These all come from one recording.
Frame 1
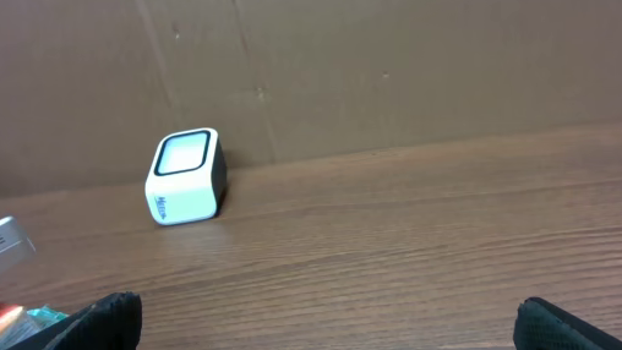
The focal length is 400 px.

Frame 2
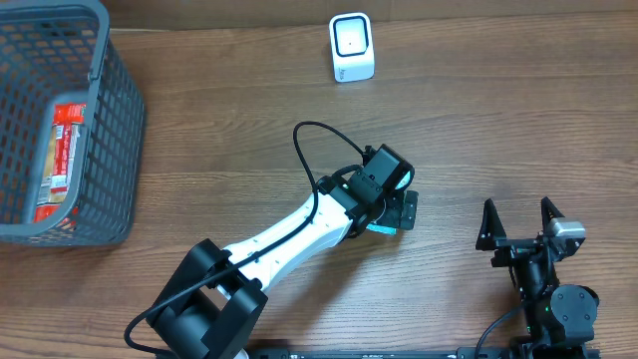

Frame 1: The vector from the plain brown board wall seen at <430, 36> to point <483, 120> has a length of 149 millimetres.
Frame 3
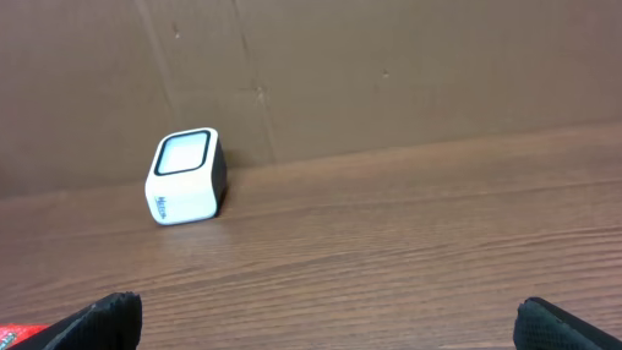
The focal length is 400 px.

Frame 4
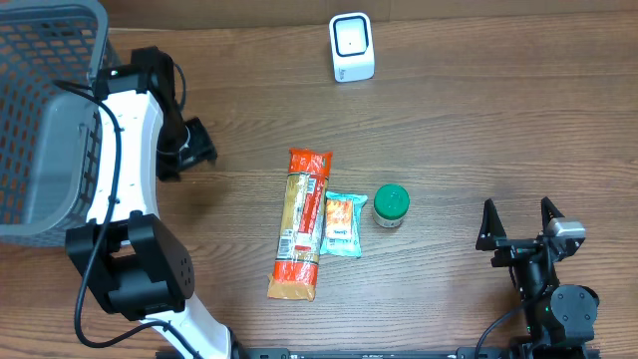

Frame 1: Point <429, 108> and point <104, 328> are 558 millimetres apart.
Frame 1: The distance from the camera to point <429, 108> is 581 millimetres.
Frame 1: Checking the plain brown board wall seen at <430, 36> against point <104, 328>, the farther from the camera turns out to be the plain brown board wall seen at <430, 36>.
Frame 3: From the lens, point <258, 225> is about 492 millimetres away.
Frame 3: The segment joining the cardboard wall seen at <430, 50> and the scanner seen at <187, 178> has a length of 371 millimetres.
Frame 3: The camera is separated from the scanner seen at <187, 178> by 515 millimetres.
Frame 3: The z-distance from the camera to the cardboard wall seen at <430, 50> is 545 millimetres.
